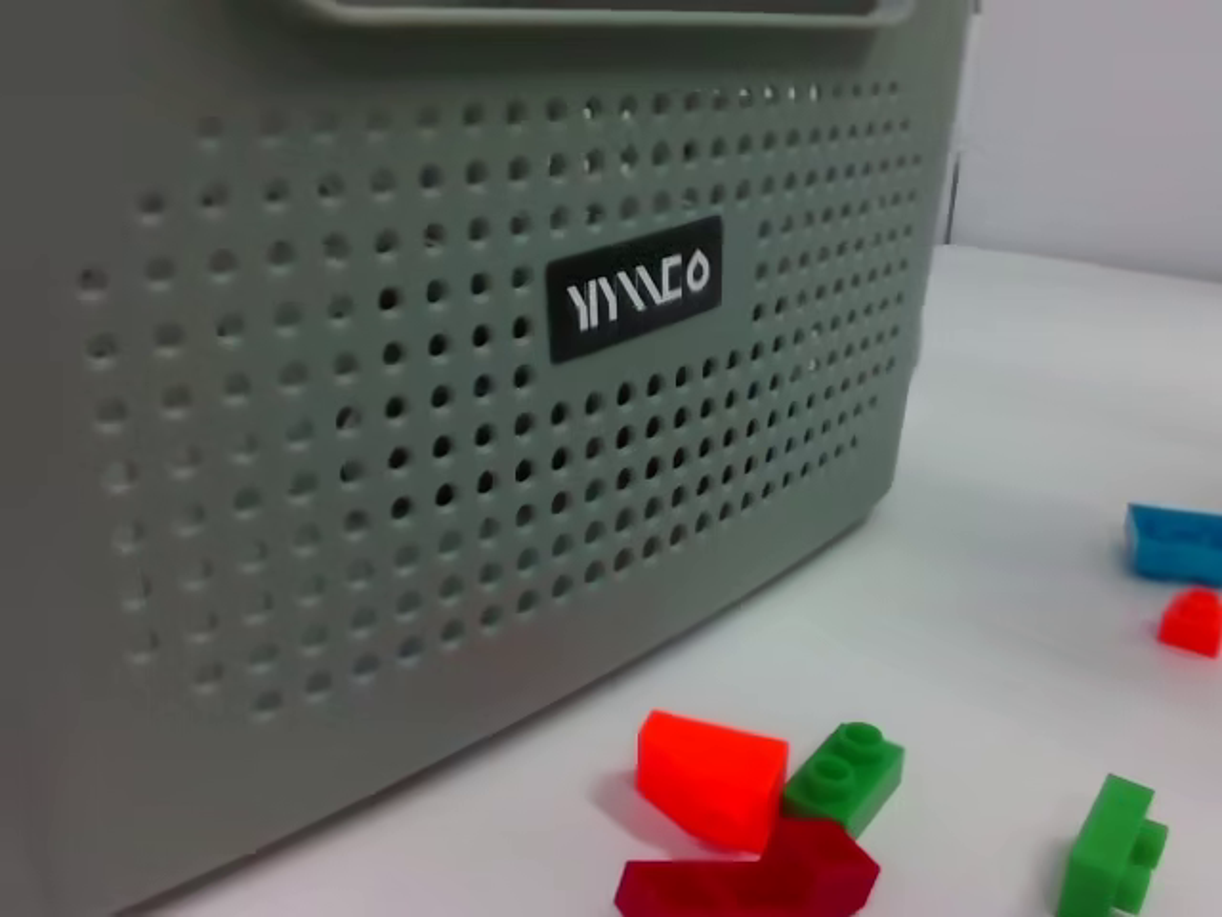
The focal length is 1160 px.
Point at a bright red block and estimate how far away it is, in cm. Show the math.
Position in the image: (1190, 625)
Endpoints: (1187, 648), (1204, 591)
Size in pixels = √((1204 - 1187)² + (648 - 591)²) = 59 px
Real size ≈ 1.7 cm
Distance = focal length · real size / size in pixels = 1160 · 1.7 / 59 = 33.4 cm
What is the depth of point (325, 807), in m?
0.23
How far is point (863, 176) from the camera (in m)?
0.32
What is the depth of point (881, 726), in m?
0.29
